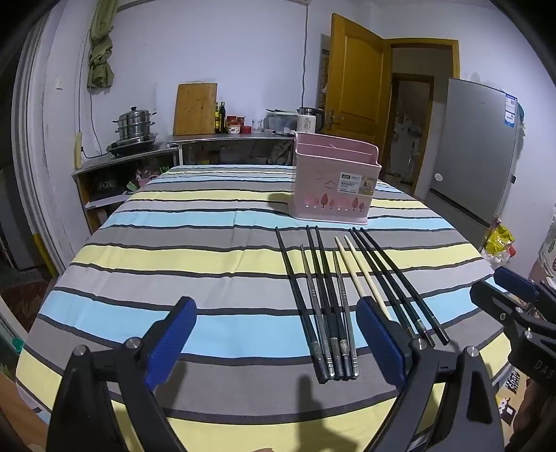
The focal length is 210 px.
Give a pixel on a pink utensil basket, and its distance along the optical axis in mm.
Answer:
(335,180), 324 mm

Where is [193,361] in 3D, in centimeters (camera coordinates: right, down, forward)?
(-6.6, 9.9, 14.4)

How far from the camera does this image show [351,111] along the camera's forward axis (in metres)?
1.554

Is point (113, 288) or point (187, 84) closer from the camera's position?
point (113, 288)

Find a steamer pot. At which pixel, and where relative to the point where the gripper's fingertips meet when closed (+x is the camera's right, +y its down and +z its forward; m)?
(134, 125), offset (-0.893, -0.755, 0.867)

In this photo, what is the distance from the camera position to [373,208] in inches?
16.77

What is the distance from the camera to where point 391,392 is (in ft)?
0.401

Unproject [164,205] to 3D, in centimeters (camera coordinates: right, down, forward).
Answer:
(-21.0, -6.3, 36.6)

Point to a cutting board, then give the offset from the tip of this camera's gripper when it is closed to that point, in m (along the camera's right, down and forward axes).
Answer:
[195,109], offset (-0.610, -1.020, 1.206)

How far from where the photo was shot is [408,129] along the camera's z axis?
10.078ft

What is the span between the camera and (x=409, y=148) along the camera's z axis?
329.5 centimetres

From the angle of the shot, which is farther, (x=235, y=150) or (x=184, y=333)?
(x=235, y=150)

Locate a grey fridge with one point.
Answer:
(476,156)

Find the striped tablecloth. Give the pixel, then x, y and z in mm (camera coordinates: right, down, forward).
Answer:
(174, 243), at (-139, 7, 274)

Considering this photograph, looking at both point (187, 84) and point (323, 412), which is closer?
point (323, 412)

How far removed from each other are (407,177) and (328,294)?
13.405 ft

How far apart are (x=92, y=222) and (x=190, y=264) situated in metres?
1.407

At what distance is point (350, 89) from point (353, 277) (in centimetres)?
187.0

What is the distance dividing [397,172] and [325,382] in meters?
4.144

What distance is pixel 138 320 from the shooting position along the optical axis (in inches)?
6.54

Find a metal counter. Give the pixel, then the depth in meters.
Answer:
[229,137], 1.258 meters

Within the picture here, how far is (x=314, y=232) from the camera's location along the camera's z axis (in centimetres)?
32.2

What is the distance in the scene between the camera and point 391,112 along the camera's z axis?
8.712ft
